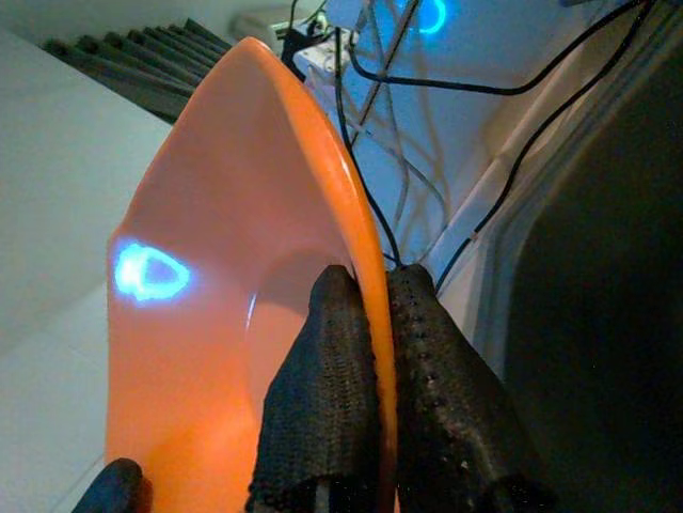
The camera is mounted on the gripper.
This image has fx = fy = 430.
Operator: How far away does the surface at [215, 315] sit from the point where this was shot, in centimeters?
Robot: 20.0
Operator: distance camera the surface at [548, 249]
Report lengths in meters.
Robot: 0.395
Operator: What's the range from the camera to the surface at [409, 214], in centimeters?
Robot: 58.2
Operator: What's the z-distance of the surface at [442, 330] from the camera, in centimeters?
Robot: 6.9
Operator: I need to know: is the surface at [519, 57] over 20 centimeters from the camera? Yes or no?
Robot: Yes
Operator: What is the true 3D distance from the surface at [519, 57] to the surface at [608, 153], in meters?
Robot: 0.139
